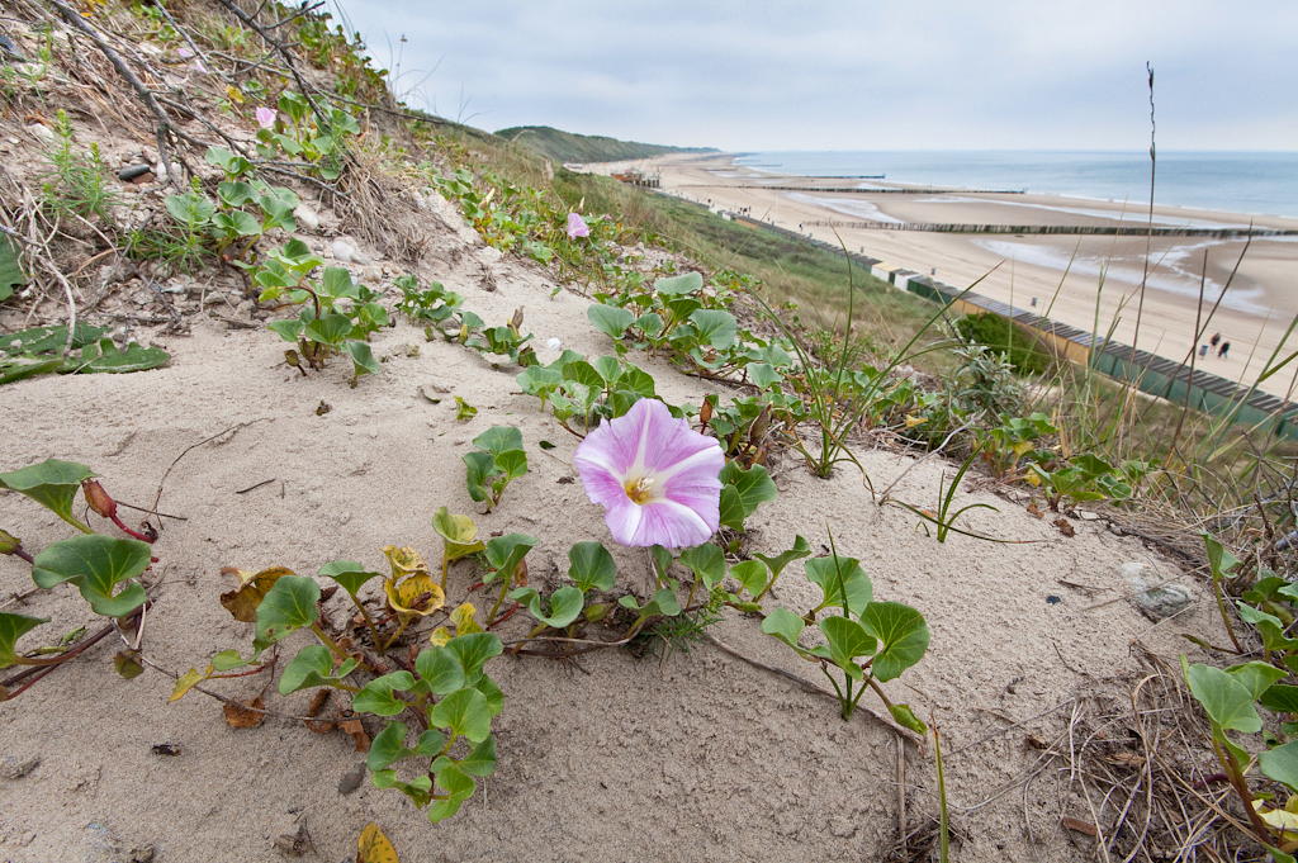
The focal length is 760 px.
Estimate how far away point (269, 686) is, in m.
0.237
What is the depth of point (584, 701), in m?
0.239
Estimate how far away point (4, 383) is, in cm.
26.2
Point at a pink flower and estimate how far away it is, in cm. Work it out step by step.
Position in the image: (653, 478)
Opposite edges: (598, 427), (711, 534)
Apparent size = √((711 − 598)² + (534 − 427)²) = 156 px
True size ≈ 4.9 cm
Depth = focal length × true size ÷ apparent size = 760 × 4.9 ÷ 156 = 23.9 cm
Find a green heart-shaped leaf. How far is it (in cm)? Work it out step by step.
Position in the image: (96, 570)
Opposite edges: (37, 558), (143, 588)
Apparent size = √((143 − 37)² + (588 − 558)²) = 110 px
True size ≈ 3.4 cm
Depth = focal length × true size ÷ apparent size = 760 × 3.4 ÷ 110 = 23.5 cm
